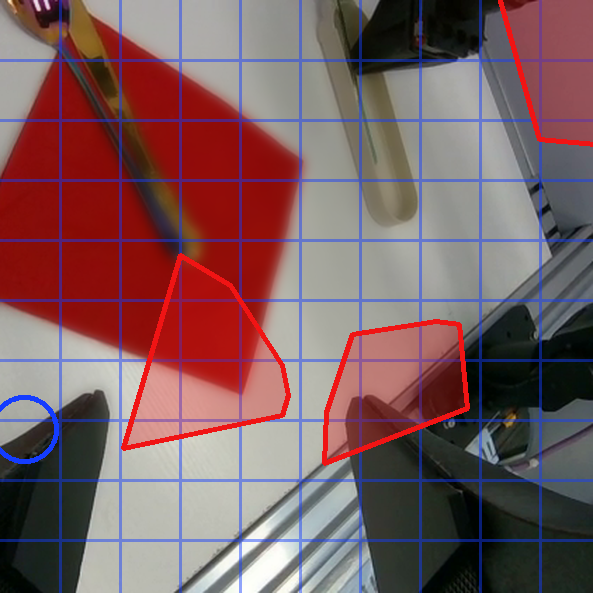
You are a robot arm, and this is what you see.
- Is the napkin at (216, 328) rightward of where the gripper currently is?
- No
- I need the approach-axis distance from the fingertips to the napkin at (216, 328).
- Approx. 17.6cm
